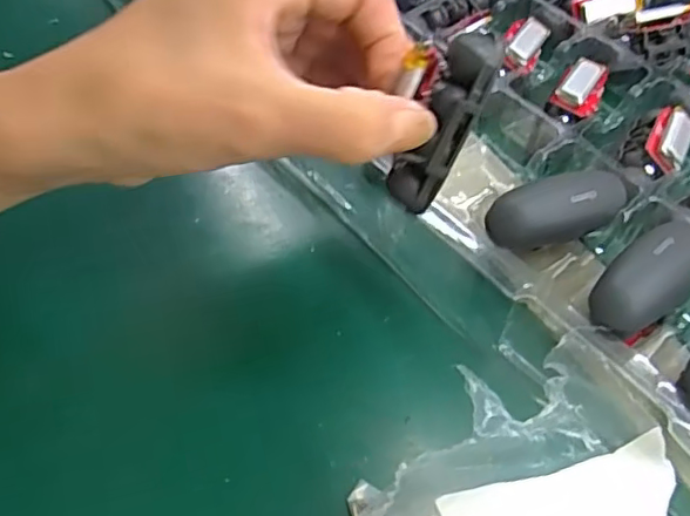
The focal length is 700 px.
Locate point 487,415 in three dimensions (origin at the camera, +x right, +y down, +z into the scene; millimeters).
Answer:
(42, 47, 206)

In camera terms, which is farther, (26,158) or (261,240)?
(261,240)

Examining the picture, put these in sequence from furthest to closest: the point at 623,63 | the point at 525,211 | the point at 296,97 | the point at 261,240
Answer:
the point at 623,63 > the point at 261,240 > the point at 525,211 > the point at 296,97

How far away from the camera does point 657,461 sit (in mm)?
196

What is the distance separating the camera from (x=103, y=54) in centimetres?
20.2

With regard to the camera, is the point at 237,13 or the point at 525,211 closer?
the point at 237,13

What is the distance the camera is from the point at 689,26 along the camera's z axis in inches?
14.43

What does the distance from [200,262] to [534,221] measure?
141 millimetres

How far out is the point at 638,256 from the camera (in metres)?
0.253

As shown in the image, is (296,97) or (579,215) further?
(579,215)

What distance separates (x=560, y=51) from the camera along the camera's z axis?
348 millimetres

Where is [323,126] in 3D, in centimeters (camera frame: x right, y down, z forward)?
(-0.6, -3.7, 19.6)

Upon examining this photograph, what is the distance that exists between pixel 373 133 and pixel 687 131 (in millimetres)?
187

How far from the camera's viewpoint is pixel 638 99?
0.334 m

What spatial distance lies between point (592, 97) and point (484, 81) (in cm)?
13.9

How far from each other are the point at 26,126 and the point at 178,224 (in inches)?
4.26

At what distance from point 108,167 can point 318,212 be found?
0.127m

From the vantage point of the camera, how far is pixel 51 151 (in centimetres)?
20.8

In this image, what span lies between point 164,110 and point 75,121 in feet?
0.091

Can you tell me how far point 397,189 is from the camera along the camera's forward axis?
0.789 feet

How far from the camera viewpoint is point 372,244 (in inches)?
11.80

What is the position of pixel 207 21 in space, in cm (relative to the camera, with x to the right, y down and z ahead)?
(-4.0, -6.9, 20.2)

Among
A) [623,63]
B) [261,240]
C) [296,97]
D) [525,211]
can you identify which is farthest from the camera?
[623,63]
